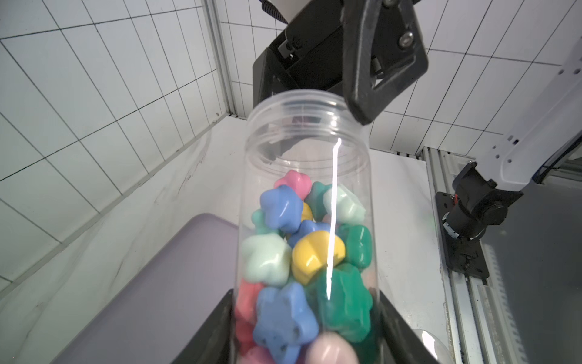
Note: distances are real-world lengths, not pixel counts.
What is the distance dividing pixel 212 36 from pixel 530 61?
2.755 ft

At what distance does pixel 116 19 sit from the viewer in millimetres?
411

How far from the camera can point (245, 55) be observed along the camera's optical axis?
675 millimetres

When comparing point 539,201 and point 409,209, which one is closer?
point 409,209

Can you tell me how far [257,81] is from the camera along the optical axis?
5.67 inches

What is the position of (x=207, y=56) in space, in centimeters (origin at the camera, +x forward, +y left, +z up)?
(64.9, 29.8, 37.5)

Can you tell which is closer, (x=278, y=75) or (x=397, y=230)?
(x=278, y=75)

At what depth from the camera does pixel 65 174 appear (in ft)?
1.280

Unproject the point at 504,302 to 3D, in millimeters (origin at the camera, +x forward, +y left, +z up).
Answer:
(356, -354, -195)

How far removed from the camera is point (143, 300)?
1.058ft

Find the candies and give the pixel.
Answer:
(302,252)

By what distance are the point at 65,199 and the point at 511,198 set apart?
2.661 ft

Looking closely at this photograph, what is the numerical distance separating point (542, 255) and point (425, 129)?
385 millimetres

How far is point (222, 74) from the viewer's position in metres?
0.717

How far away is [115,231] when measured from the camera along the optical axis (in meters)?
0.408

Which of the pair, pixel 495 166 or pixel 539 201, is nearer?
pixel 495 166

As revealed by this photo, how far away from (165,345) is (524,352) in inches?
20.91

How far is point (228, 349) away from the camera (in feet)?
0.241
